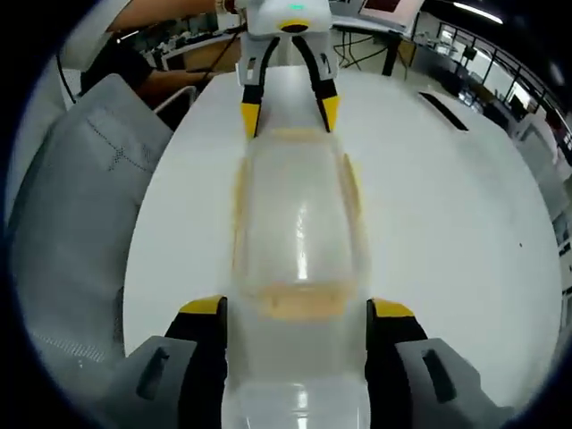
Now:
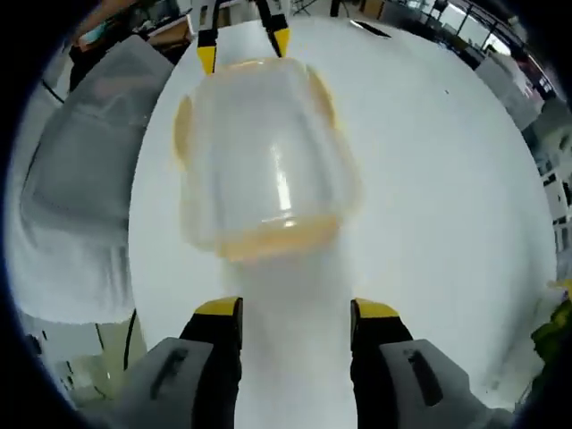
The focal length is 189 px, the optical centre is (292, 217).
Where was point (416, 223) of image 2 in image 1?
out of view
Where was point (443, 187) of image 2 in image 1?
out of view
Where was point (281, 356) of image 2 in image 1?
out of view
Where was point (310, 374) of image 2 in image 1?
out of view
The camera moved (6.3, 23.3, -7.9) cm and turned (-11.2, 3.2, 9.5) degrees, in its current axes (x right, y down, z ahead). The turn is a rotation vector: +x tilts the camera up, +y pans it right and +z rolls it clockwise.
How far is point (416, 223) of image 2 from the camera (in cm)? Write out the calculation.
Same point in image 1: out of view, so can't triangulate
Depth ≈ 16.6 cm
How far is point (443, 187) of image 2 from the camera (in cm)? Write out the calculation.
Same point in image 1: out of view, so can't triangulate
Depth ≈ 17.7 cm
